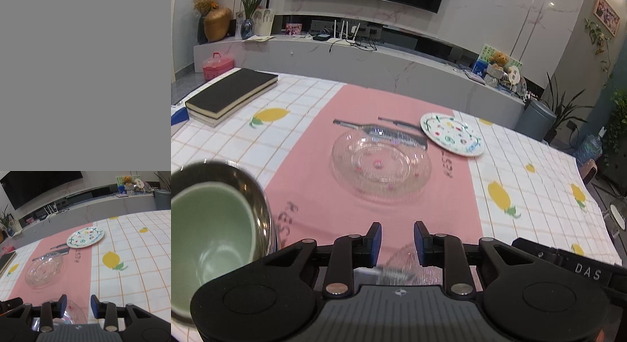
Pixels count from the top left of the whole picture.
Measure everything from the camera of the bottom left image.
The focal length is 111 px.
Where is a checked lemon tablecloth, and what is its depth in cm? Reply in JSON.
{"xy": [147, 274], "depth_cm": 21.4}
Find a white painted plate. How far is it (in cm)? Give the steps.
Location: (85, 239)
Opposite edges: (66, 244), (103, 230)
Size in pixels = √((103 − 66)² + (244 − 230)²) = 40 px
Real size ≈ 14.6 cm
Distance = focal length × real size ÷ size in pixels = 111 × 14.6 ÷ 40 = 40.5 cm
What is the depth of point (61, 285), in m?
0.28
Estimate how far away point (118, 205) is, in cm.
118.5
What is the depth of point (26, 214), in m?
1.59
